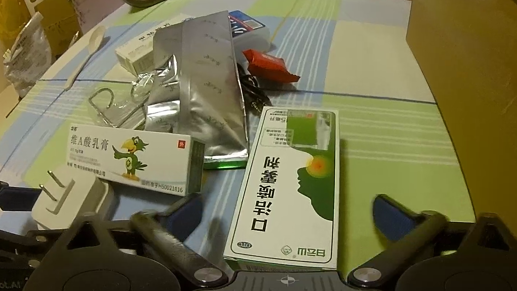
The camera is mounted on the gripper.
Could you work out the distance between the open cardboard box at (506, 97) and the plug at (70, 200)? Tell me briefly.
Answer: They're about 29.1 centimetres apart.
Would the green-and-white spray box at (288, 189) make it through a 2 centimetres-wide passage? Write 1 for yes and 0 for no.
Answer: 0
